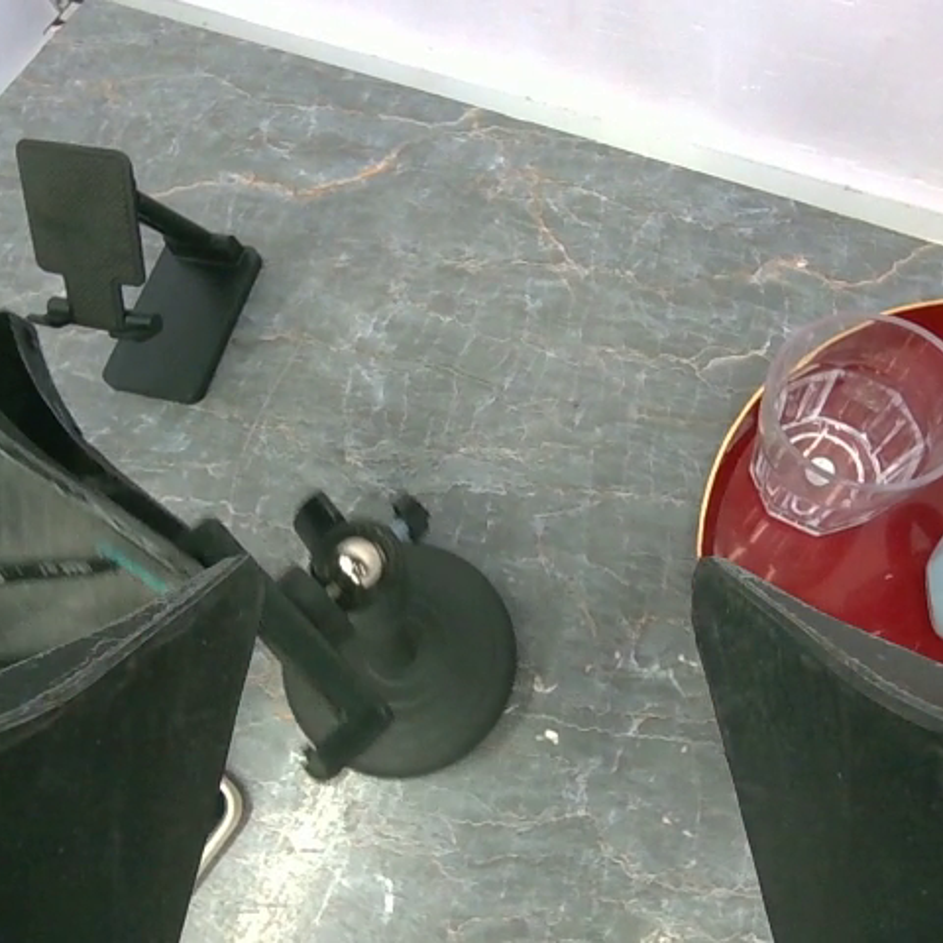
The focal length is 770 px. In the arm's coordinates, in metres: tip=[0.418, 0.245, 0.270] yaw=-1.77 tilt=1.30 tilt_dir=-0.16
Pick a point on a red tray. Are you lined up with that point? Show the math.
Red tray: at (861, 574)
Spot straight below the gripper: (544, 727)
Gap right in the picture ≈ 0.160 m
Gap up in the picture ≈ 0.068 m
Picture right, in the arm's axes = (cos(yaw), sin(yaw)) = (cos(-1.77), sin(-1.77)) = (-0.198, -0.980)
Picture up, in the arm's axes = (-sin(yaw), cos(yaw)) = (0.980, -0.198)
Move = gap right × picture right + gap up × picture up = 0.160 × (-0.198, -0.980) + 0.068 × (0.980, -0.198) = (0.035, -0.170) m
New position = tip + move = (0.418, 0.245) + (0.035, -0.170) = (0.453, 0.075) m
Distance to move = √(0.035² + (-0.170)²) = 0.174 m
Lined up (within 0.02 m)? 0.174 ≥ 0.02, so no
